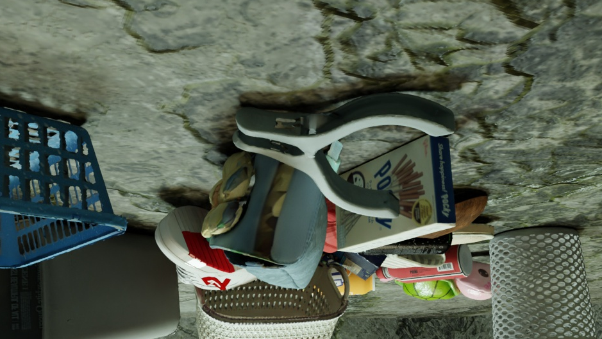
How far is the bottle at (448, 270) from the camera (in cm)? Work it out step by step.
Opposite edges: (376, 271), (473, 262)
Physical span ≈ 17.6 cm
Span in pixels = √((473 − 376)² + (271 − 262)²) = 97 px
Focal length ≈ 590 px
Distance from the camera = focal length × physical span ÷ span in pixels = 590 × 17.6 ÷ 97 = 107.1 cm
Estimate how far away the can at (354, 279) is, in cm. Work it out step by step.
Opposite edges: (320, 263), (375, 288)
Physical span ≈ 11.3 cm
Span in pixels = √((375 − 320)² + (288 − 263)²) = 60 px
Distance from the camera = focal length × physical span ÷ span in pixels = 590 × 11.3 ÷ 60 = 111.1 cm
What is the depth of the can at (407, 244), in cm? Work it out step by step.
Opposite edges: (360, 253), (451, 240)
Physical span ≈ 12.8 cm
Span in pixels = √((451 − 360)² + (253 − 240)²) = 92 px
Distance from the camera = focal length × physical span ÷ span in pixels = 590 × 12.8 ÷ 92 = 82.1 cm
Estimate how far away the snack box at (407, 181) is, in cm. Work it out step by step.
Opposite edges: (335, 203), (454, 203)
Physical span ≈ 11.5 cm
Span in pixels = 454 − 335 = 119 px
Distance from the camera = focal length × physical span ÷ span in pixels = 590 × 11.5 ÷ 119 = 57.0 cm
